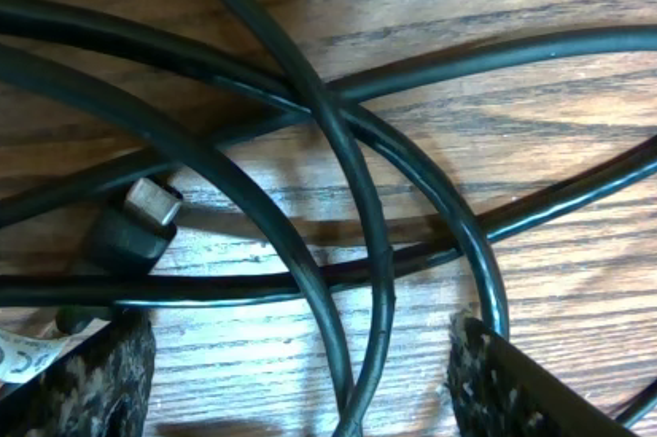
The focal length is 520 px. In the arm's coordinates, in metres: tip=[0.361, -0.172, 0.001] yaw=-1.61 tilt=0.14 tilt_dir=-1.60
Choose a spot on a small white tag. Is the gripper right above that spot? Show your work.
Small white tag: pixel (8, 355)
Spot straight below the gripper: (297, 306)
Gap right in the picture ≈ -0.049 m
Gap up in the picture ≈ 0.006 m, after correcting for the viewing angle (in raw pixels, the point is below the landing spot)
Picture right, in the arm's axes = (cos(yaw), sin(yaw)) = (cos(-1.61), sin(-1.61)) = (-0.039, -0.999)
Picture up, in the arm's axes = (-sin(yaw), cos(yaw)) = (0.999, -0.039)
Move = gap right × picture right + gap up × picture up = -0.049 × (-0.039, -0.999) + 0.006 × (0.999, -0.039) = (0.008, 0.049) m
Goal = tip + move = (0.361, -0.172) + (0.008, 0.049) = (0.369, -0.123) m
Length of the move = √(0.008² + 0.049²) = 0.050 m
Lined up (within 0.02 m)? 0.050 ≥ 0.02, so no
